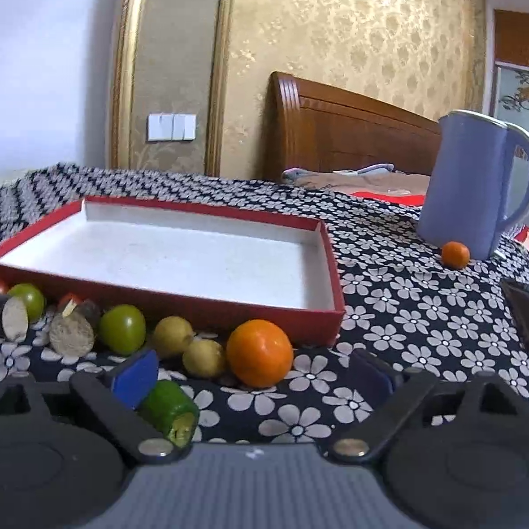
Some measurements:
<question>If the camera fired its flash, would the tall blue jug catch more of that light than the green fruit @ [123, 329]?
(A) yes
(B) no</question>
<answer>(B) no</answer>
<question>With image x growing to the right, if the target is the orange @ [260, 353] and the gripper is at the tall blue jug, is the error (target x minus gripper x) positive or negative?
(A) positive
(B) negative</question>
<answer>(B) negative</answer>
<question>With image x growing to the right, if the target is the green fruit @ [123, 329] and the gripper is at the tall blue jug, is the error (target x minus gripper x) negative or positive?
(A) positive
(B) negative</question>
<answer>(B) negative</answer>
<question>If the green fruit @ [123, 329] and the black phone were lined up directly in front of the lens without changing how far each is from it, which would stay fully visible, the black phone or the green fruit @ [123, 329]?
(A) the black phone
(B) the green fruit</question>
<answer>(B) the green fruit</answer>
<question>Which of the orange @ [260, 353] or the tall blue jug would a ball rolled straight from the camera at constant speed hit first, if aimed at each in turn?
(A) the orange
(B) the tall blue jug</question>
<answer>(A) the orange</answer>
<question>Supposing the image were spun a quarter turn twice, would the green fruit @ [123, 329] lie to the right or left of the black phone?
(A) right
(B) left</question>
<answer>(A) right</answer>
